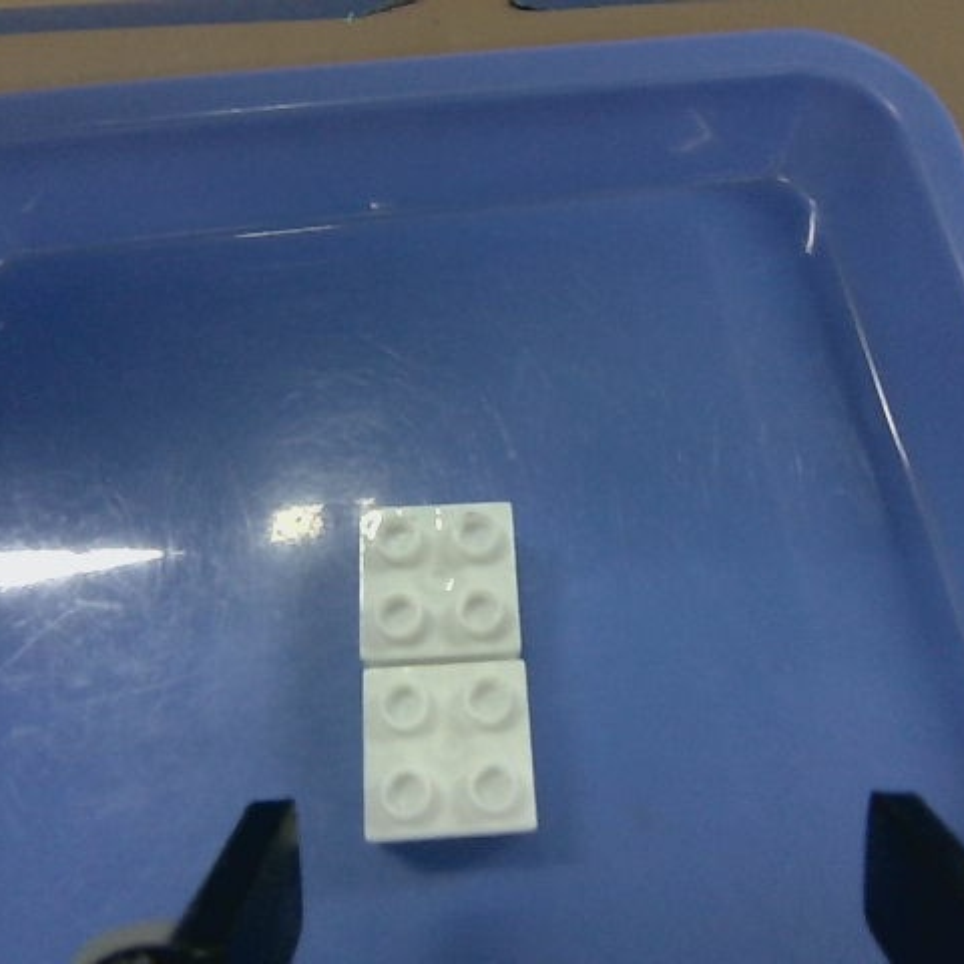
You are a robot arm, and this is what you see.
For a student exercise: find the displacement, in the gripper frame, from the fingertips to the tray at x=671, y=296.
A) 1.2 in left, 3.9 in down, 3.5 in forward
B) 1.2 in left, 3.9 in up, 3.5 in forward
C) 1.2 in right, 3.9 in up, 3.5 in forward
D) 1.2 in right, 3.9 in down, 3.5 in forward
C) 1.2 in right, 3.9 in up, 3.5 in forward
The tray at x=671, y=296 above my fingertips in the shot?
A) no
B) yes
B) yes
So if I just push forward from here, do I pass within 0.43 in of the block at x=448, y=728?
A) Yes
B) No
B) No
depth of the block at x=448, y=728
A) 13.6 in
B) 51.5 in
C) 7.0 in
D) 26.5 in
C) 7.0 in
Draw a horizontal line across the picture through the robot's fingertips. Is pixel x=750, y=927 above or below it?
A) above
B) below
B) below
